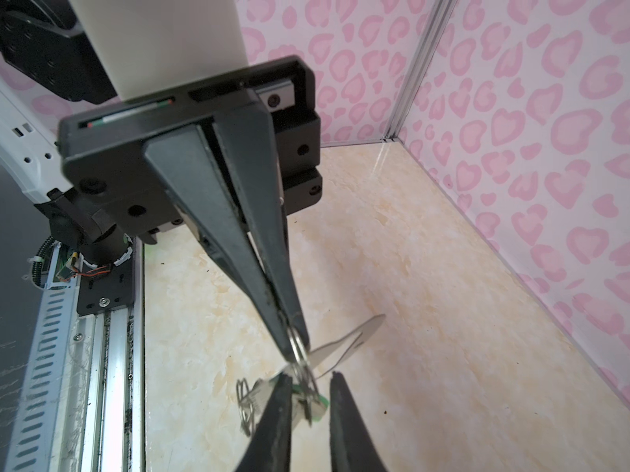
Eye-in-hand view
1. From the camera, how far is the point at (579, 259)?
19.8 inches
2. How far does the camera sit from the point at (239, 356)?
15.2 inches
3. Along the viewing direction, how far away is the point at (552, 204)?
20.8 inches
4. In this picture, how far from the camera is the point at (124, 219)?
4.7 inches
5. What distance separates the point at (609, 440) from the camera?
16.1 inches
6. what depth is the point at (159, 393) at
13.5 inches
